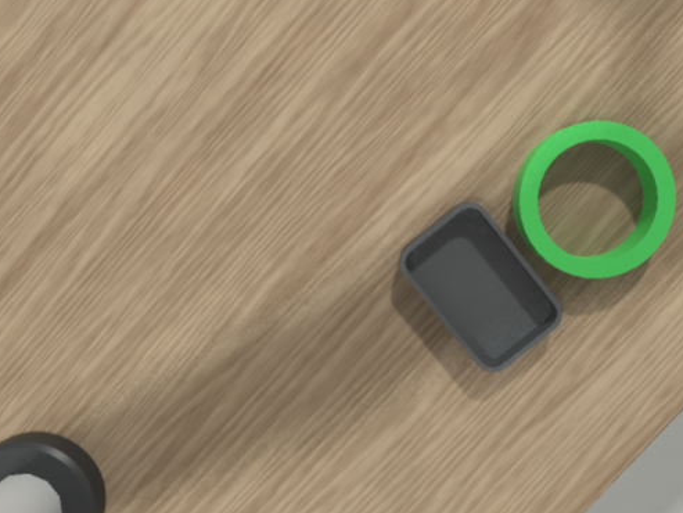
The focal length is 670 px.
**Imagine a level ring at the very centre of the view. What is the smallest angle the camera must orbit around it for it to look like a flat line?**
83°

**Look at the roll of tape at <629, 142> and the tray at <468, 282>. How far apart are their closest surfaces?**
9 millimeters

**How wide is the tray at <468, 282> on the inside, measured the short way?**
59 millimeters

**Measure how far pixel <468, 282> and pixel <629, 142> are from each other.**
134 millimeters

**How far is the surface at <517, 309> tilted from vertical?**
90°

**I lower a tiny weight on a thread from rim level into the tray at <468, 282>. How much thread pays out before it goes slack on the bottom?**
17 millimeters

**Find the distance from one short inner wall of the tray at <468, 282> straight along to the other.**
94 millimeters

